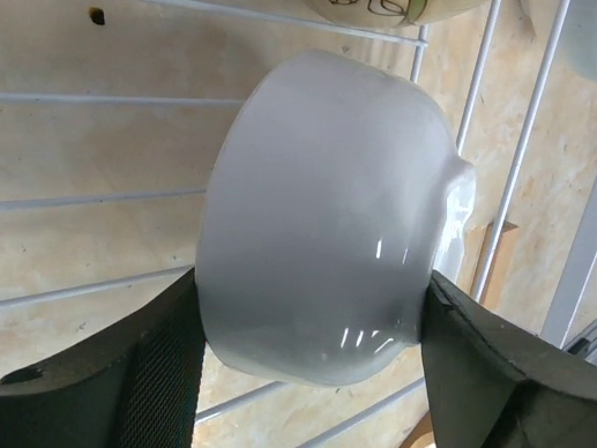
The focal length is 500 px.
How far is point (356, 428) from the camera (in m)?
0.371
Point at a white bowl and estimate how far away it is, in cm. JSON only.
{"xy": [342, 185], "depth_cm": 11.8}
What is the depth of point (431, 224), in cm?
12.6
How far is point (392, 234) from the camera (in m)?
0.120
